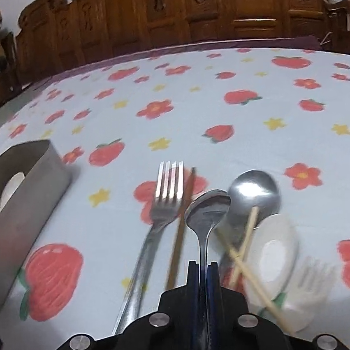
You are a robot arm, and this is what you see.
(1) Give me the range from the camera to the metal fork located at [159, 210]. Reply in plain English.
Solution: Its depth is about 21.9 centimetres.
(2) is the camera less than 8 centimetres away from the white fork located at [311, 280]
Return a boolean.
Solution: false
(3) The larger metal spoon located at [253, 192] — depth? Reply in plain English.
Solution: Looks like 18.4 centimetres.
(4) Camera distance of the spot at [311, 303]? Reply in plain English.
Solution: It's roughly 12.6 centimetres from the lens.
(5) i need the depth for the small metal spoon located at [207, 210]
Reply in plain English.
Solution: Roughly 14.7 centimetres.
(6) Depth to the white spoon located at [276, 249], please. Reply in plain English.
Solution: The depth is 15.6 centimetres.
